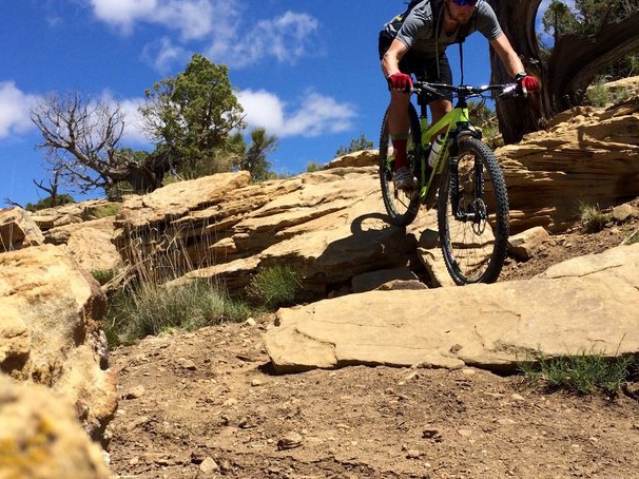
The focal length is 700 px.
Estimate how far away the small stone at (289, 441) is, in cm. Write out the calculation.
Endpoints: (276, 443), (302, 438)
Physical span: about 11.5 cm
Apparent span = sqrt((302 - 276)^2 + (443 - 438)^2) = 26 px
Distance from the camera = focal length * physical span / apparent span = 700 * 11.5 / 26 = 309.6 cm
